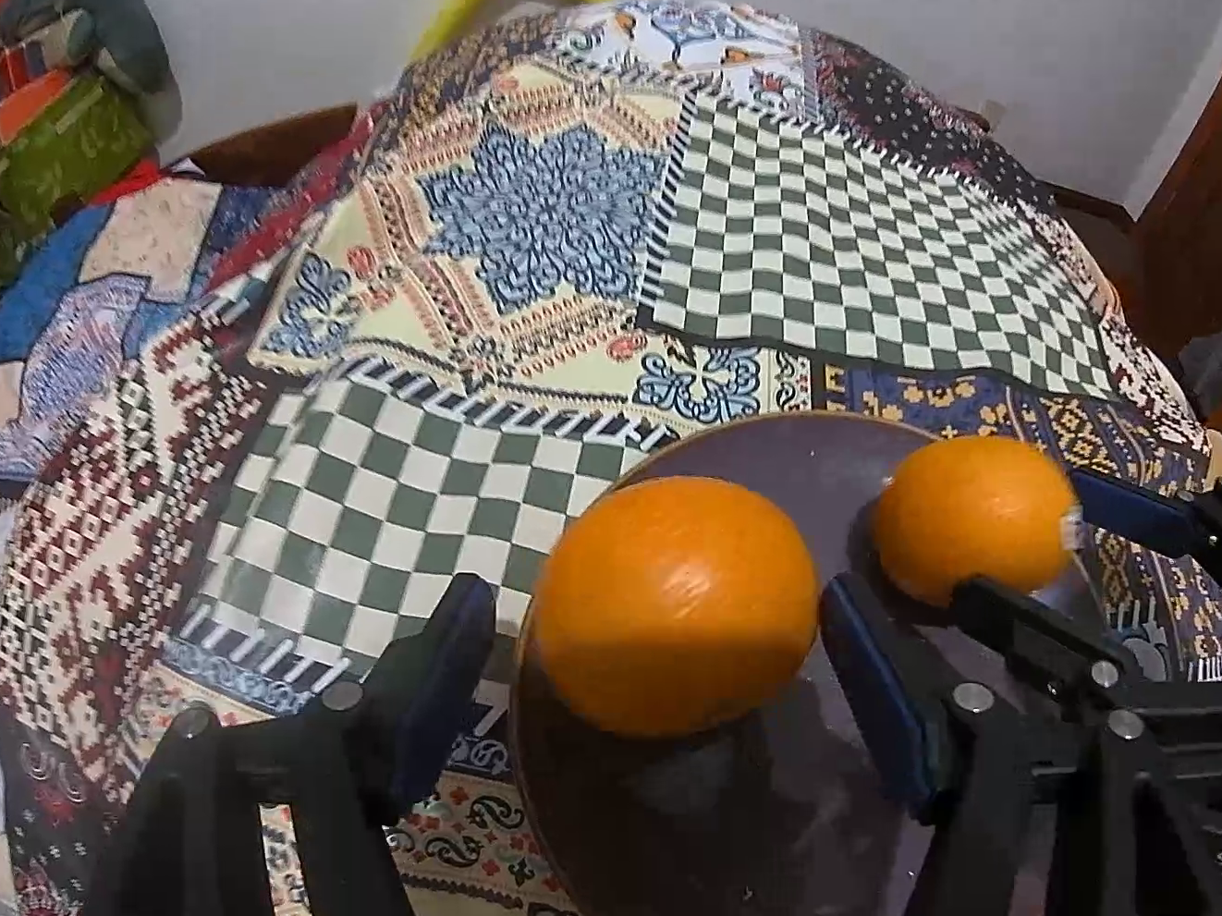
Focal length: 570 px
**Planning a pinch grasp on the big orange located at (677,597): how wide is it?**
The real width of the big orange located at (677,597) is roughly 5.9 centimetres.

**Now find how far the big orange located at (677,597) is from the dark round plate located at (743,860).**
The estimated distance from the big orange located at (677,597) to the dark round plate located at (743,860) is 8.6 centimetres.

**camera to the dark round plate located at (743,860) distance pls**
The distance between the lens and the dark round plate located at (743,860) is 11.8 centimetres.

